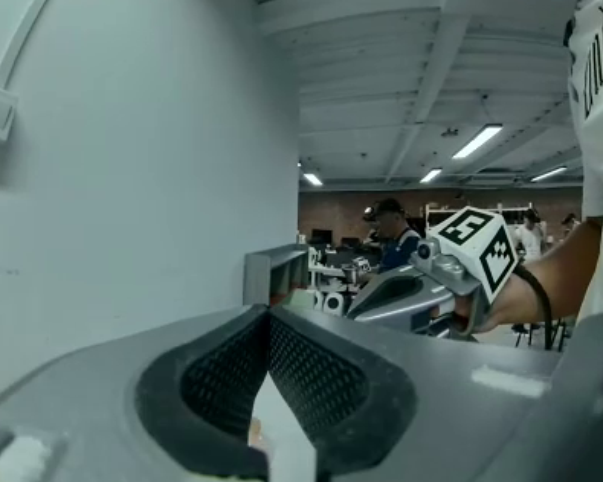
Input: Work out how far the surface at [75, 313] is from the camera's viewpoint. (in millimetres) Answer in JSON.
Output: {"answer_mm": 364}
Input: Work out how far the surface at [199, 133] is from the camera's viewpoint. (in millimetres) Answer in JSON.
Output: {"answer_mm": 715}
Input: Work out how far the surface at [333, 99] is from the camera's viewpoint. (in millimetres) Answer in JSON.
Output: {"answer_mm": 2354}
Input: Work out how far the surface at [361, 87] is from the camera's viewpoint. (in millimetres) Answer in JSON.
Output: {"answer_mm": 2097}
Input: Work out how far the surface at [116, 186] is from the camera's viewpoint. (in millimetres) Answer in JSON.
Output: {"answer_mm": 440}
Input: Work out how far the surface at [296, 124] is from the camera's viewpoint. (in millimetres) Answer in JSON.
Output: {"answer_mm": 1933}
